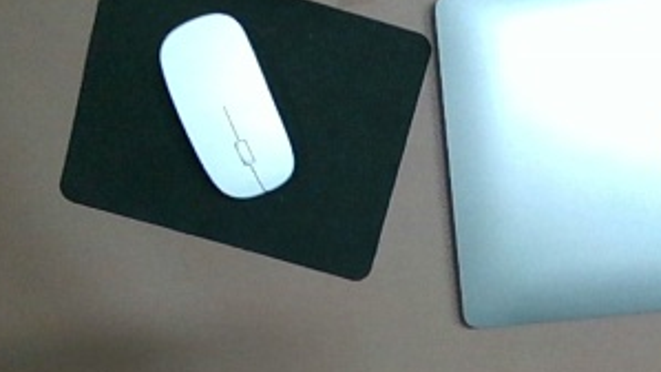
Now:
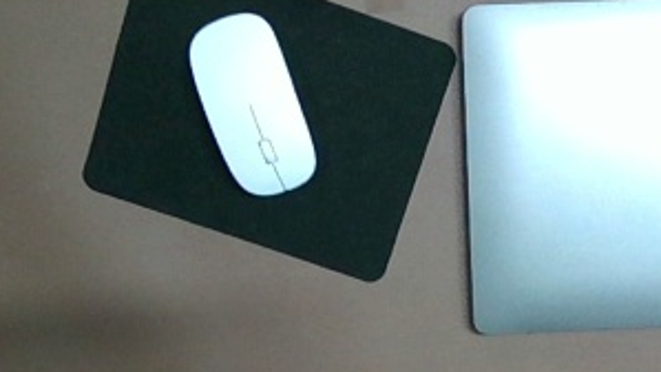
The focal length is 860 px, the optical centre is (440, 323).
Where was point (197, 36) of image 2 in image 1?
[168, 40]
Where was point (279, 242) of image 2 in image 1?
[262, 245]
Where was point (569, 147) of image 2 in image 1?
[551, 132]
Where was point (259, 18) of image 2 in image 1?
[229, 18]
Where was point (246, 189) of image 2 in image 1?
[225, 192]
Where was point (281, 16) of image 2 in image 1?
[252, 15]
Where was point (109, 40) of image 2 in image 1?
[79, 49]
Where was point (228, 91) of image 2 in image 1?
[202, 94]
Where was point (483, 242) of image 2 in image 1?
[469, 234]
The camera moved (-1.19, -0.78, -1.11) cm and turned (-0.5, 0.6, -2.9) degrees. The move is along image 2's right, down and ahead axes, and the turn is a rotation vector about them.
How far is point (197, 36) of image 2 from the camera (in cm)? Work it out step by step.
Match in image 1: (168, 40)
Lens distortion: small
Corrected for the turn = (168, 40) rotated by (0.5, -0.6, 2.9) degrees = (172, 17)
Parallax in x = 172 - 197 = -25 px
Pixels from centre = 172 - 440 = -268 px
Depth = (focal length * move right - pixels from centre * move ahead) / parallax = (860 * (-1.19) - (-268) * (-1.11)) / (-25) = (-1023.4 - 297.48) / (-25) = -1320.88 / (-25) = 52.8 cm
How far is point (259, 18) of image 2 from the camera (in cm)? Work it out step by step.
Match in image 1: (229, 18)
Lens distortion: small
Corrected for the turn = (229, 18) rotated by (0.5, -0.6, 2.9) degrees = (235, -2)
Parallax in x = 235 - 259 = -24 px
Pixels from centre = 235 - 440 = -205 px
Depth = (focal length * move right - pixels from centre * move ahead) / parallax = (860 * (-1.19) - (-205) * (-1.11)) / (-24) = (-1023.4 - 227.55) / (-24) = -1250.95 / (-24) = 52.1 cm
